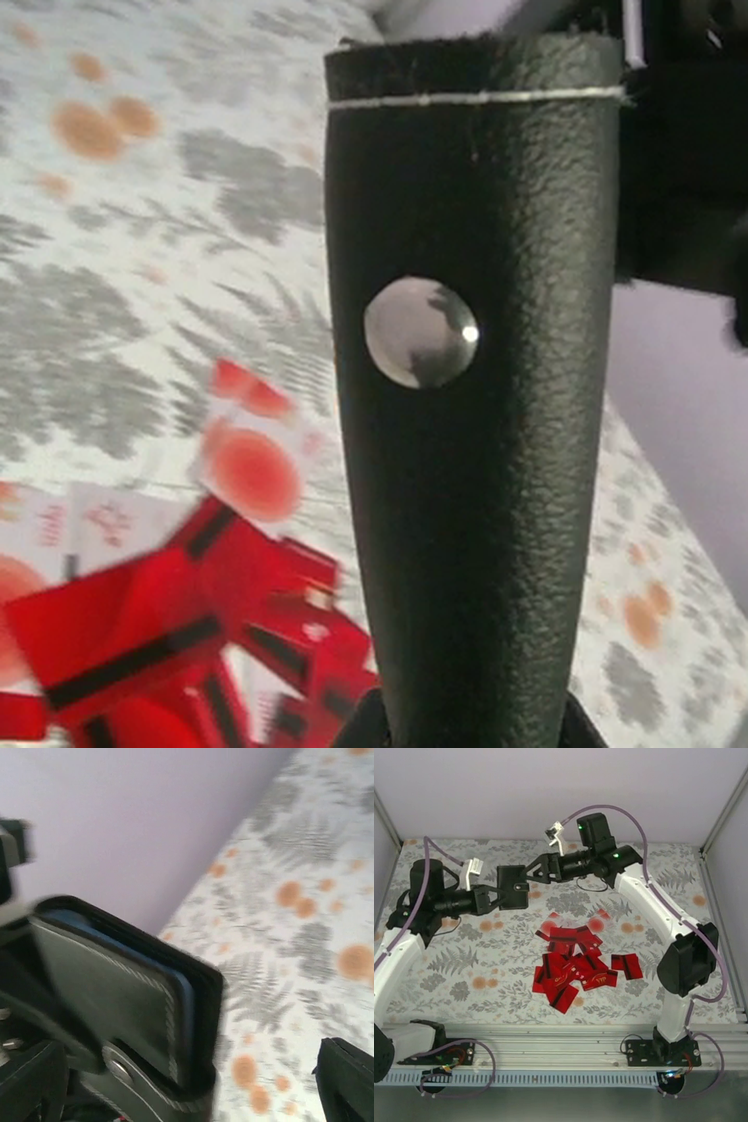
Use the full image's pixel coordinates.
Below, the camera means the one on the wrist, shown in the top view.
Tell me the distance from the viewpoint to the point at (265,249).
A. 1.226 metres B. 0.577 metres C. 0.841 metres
B.

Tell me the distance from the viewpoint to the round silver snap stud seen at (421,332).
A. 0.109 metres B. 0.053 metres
B.

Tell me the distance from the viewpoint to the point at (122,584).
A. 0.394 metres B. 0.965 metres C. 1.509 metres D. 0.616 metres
A.

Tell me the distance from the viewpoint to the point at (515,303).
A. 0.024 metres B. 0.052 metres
B.

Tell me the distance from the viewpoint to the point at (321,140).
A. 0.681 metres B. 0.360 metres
A.

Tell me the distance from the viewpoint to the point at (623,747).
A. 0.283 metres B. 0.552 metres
B.

